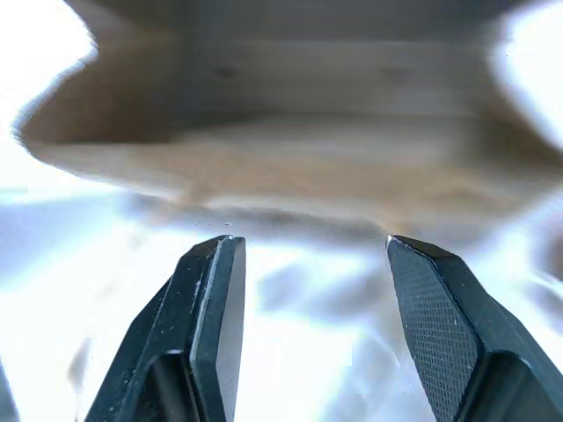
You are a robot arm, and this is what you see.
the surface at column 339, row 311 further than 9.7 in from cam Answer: No.
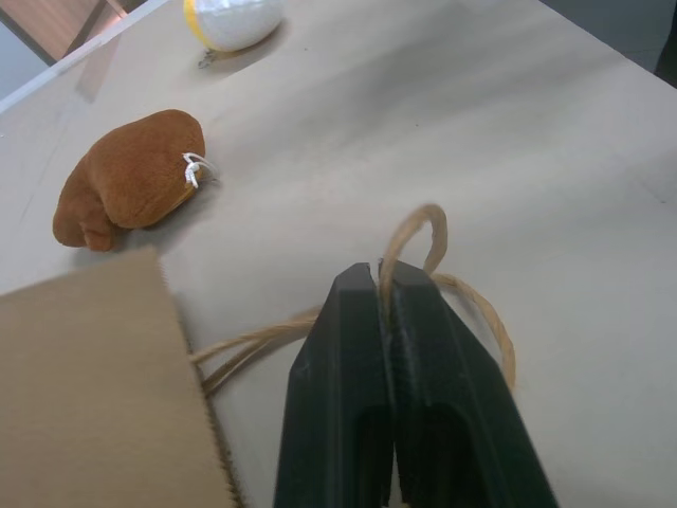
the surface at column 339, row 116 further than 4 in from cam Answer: Yes.
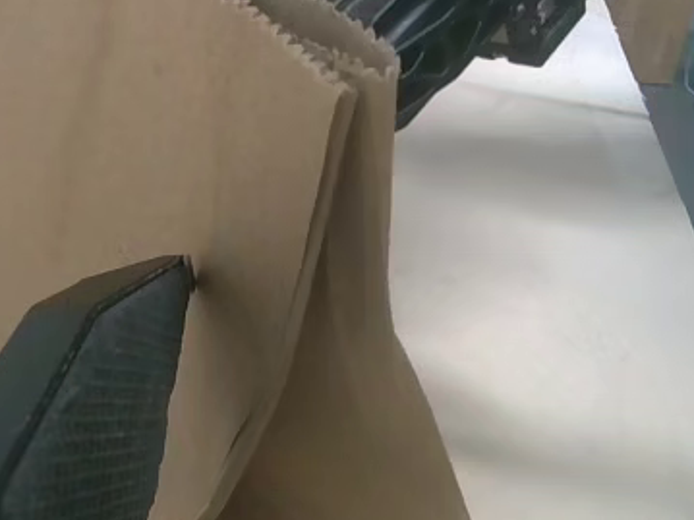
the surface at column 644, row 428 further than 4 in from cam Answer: Yes.
